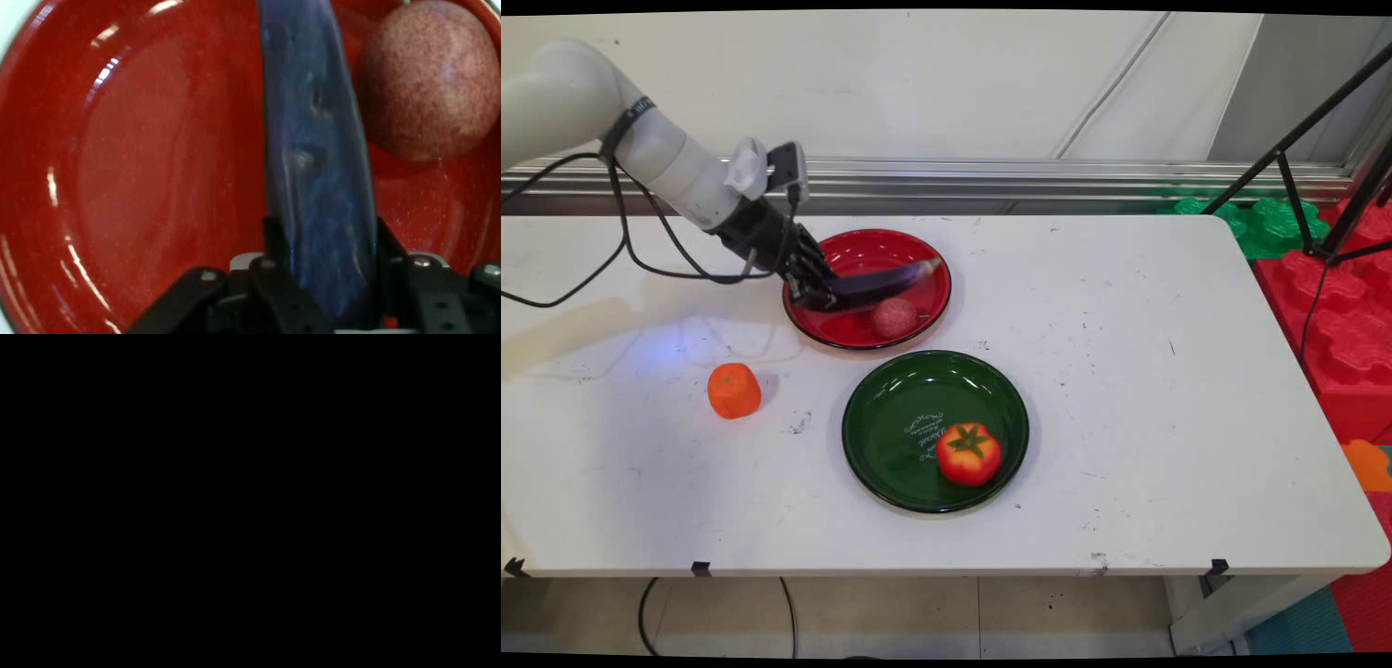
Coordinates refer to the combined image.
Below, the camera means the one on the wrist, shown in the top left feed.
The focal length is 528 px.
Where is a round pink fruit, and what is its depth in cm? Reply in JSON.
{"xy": [426, 79], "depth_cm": 20.1}
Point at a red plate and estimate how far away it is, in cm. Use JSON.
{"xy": [53, 173], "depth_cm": 25.6}
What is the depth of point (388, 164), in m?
0.248
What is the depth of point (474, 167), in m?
0.238
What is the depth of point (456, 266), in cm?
22.9
